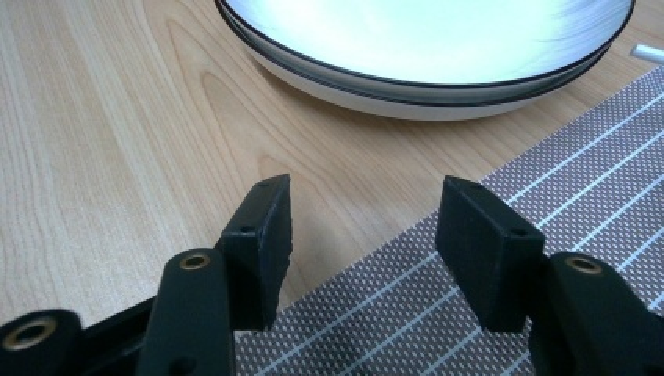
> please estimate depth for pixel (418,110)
11.4 cm
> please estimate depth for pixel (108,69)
16.3 cm
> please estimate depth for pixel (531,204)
12.7 cm
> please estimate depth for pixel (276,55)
11.8 cm
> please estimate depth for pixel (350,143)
14.1 cm
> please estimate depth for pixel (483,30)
16.5 cm
